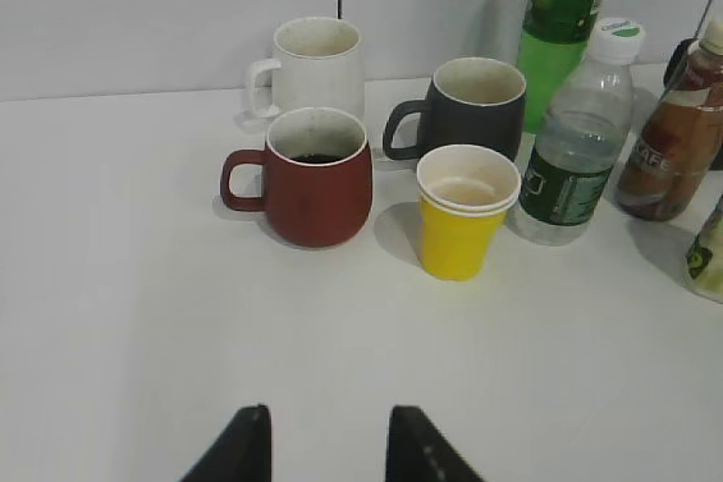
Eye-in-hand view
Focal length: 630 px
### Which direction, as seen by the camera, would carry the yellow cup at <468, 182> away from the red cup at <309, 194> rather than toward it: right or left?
right

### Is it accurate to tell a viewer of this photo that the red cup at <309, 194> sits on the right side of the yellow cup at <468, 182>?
no

